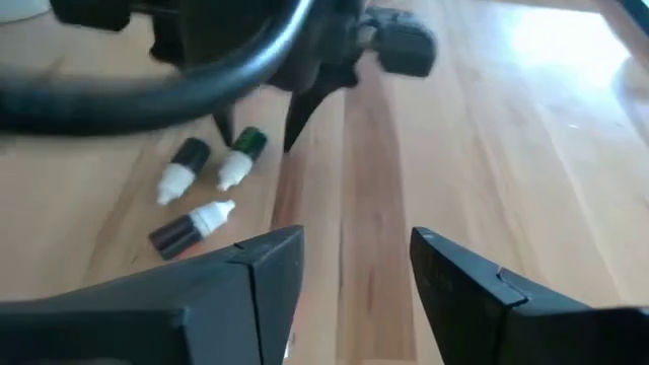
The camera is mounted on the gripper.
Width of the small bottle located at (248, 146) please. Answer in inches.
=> 0.7 in.
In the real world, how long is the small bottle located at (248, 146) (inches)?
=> 1.9 in.
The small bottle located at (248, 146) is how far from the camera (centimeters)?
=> 22.6 cm.
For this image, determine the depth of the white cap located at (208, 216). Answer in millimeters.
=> 193 mm.
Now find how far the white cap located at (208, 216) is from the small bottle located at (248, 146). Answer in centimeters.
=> 5.8 cm.
